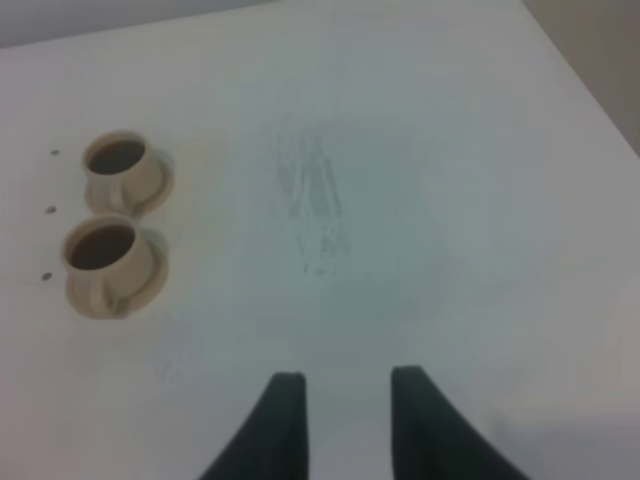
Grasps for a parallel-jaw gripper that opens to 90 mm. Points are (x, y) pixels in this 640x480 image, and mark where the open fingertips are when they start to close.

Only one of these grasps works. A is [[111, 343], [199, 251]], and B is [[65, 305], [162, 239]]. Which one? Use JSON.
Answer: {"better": "B", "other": "misses"}

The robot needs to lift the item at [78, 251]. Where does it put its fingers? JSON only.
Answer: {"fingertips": [[58, 293], [162, 239]]}

